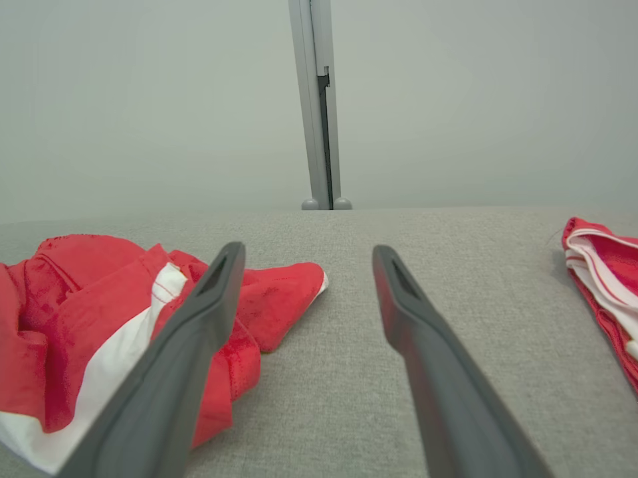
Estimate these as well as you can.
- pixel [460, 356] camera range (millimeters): 68
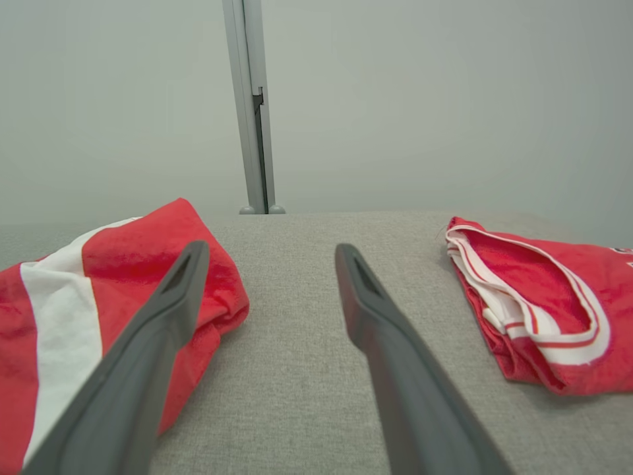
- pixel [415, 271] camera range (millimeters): 319
